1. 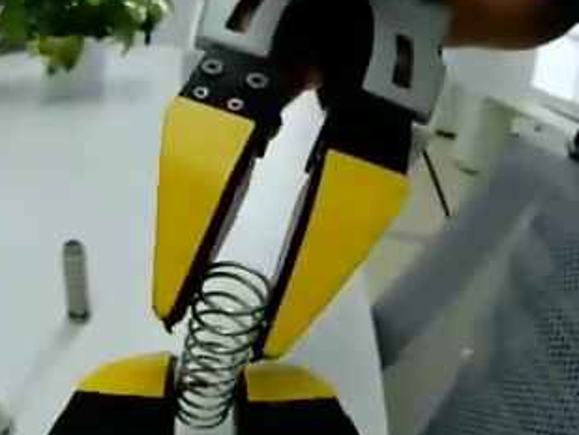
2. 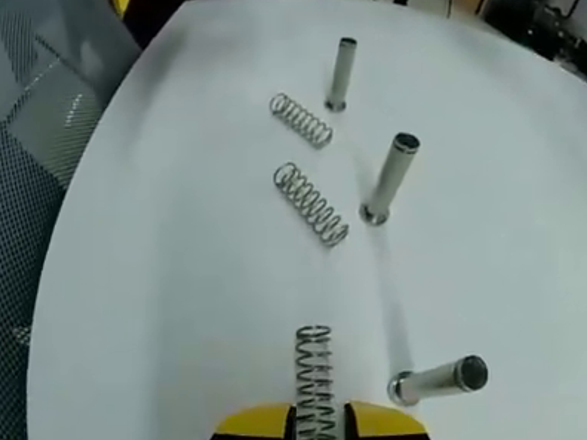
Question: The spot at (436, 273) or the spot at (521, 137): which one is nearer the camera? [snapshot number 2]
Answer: the spot at (436, 273)

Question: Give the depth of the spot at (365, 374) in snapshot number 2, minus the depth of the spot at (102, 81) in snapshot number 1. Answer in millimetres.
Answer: -603 millimetres

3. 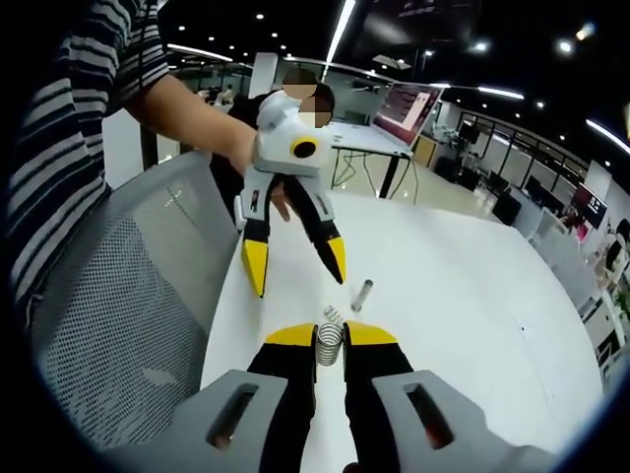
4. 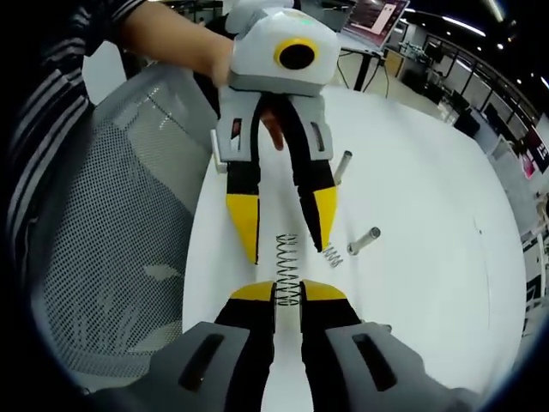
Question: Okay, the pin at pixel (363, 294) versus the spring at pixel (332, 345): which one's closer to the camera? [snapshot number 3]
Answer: the spring

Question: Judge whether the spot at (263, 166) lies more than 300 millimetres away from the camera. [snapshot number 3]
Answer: no

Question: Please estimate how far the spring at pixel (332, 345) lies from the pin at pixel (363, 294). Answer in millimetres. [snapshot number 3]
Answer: 157 millimetres

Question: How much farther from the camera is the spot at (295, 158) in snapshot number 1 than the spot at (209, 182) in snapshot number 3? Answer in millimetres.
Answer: 274 millimetres

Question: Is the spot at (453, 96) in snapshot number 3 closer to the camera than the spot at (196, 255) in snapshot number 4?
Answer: no

